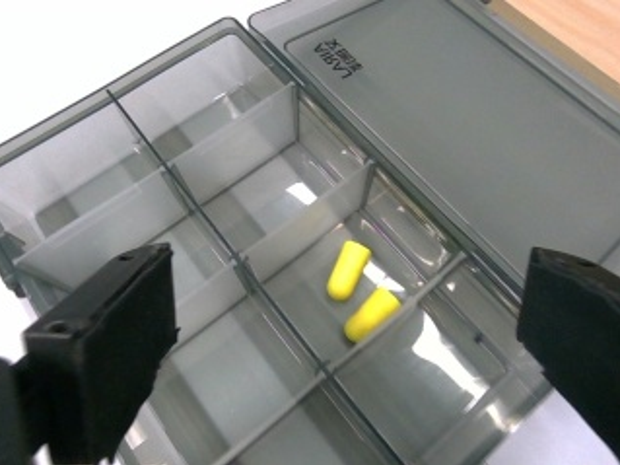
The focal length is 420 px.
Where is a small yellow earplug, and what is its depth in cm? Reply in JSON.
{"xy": [381, 304], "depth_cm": 16.9}
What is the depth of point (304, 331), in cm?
17.8
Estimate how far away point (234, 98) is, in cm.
22.2
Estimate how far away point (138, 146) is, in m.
0.210
